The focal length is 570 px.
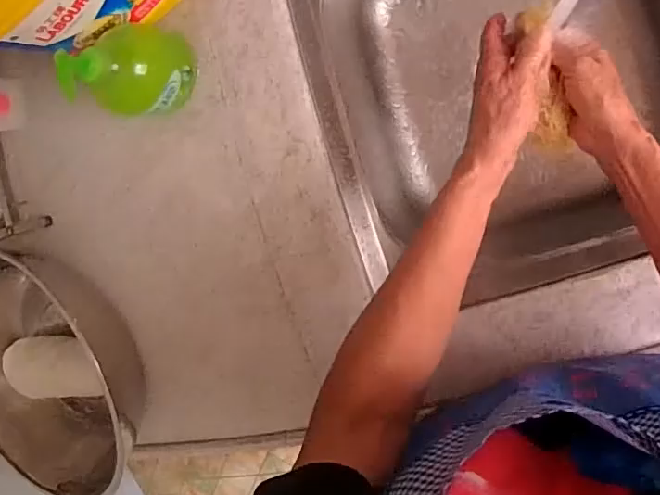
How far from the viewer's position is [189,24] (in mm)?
527

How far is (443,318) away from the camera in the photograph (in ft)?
1.30

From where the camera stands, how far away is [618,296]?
18.35 inches

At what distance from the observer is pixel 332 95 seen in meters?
0.54

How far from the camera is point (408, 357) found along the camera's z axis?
0.38 meters

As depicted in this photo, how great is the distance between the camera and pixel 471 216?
0.39 metres

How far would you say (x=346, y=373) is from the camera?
1.256 ft

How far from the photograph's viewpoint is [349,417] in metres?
0.37

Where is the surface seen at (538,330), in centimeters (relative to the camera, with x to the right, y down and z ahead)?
(18.6, 8.0, 49.3)

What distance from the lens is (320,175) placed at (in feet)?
1.70
